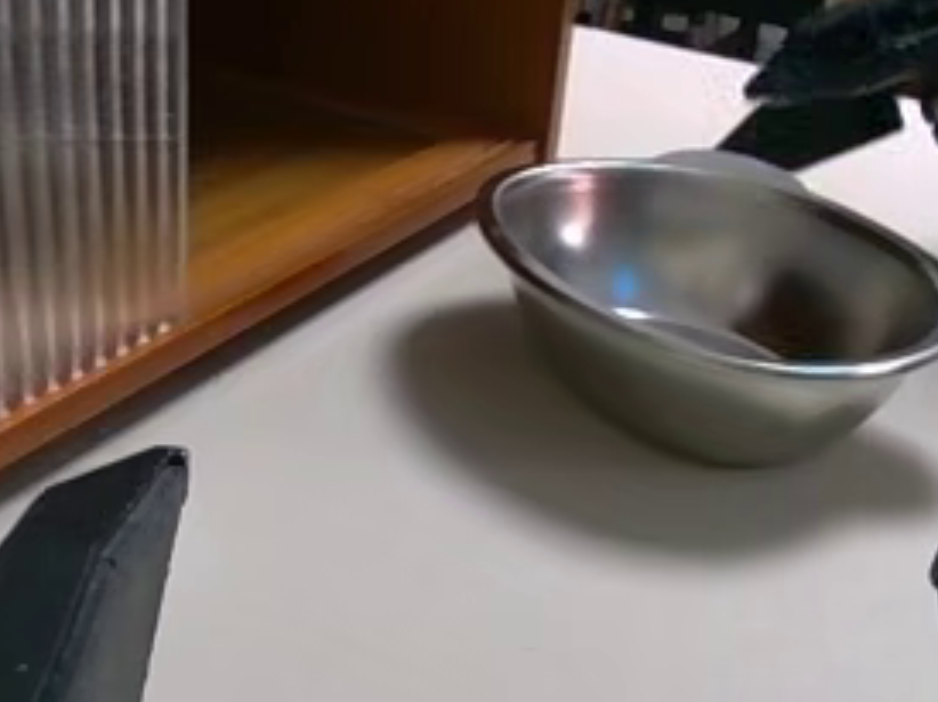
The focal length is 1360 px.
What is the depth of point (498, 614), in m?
0.286
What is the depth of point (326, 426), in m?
0.344
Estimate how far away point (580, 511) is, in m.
0.325
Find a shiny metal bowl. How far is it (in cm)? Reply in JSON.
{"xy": [724, 309], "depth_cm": 41.6}
